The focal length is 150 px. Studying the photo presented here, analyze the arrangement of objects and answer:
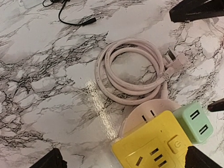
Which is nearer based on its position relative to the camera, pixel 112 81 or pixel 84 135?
pixel 84 135

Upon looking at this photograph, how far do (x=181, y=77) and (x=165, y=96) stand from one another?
58mm

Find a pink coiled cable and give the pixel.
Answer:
(131, 76)

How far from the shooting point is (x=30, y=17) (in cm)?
26.1

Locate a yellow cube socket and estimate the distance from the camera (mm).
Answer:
(155, 154), 107 mm

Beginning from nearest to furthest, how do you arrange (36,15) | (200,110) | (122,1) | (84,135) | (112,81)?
(200,110), (84,135), (112,81), (36,15), (122,1)

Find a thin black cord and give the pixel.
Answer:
[64,0]

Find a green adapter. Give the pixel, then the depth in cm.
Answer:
(194,122), 12.7 cm

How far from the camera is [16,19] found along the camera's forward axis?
25.9 centimetres

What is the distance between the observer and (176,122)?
0.385 ft

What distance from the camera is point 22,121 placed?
190 mm

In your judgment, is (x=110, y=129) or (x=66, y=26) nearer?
(x=110, y=129)

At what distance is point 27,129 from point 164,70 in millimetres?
221

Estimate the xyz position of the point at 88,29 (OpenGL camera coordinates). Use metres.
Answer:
(-0.042, 0.096, -0.256)

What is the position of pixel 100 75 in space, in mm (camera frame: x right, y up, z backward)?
(-17, 12, -225)

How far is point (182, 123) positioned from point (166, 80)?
3.60 inches

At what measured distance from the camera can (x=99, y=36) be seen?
0.829 ft

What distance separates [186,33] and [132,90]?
0.179 m

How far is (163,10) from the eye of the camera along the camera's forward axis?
0.295 meters

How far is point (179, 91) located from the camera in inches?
8.87

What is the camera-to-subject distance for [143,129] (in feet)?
0.375
